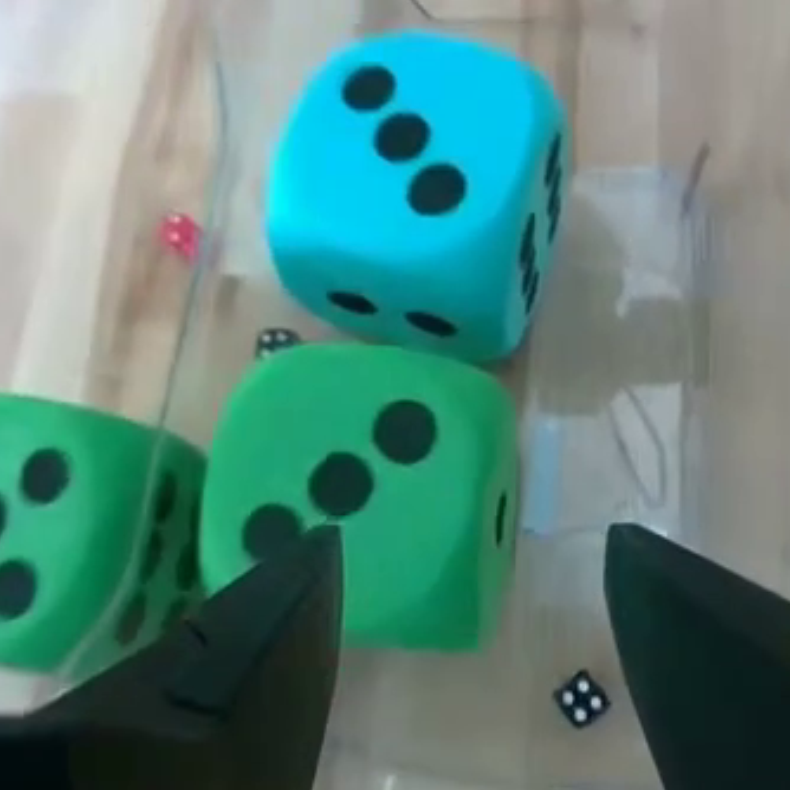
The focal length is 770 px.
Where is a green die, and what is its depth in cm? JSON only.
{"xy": [367, 434], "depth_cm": 19.9}
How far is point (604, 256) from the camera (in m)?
0.291
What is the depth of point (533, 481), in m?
0.272
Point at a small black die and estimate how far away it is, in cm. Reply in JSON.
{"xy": [583, 703], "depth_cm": 24.5}
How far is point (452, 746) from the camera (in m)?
0.253
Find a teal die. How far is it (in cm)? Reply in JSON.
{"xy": [419, 166], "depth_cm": 22.0}
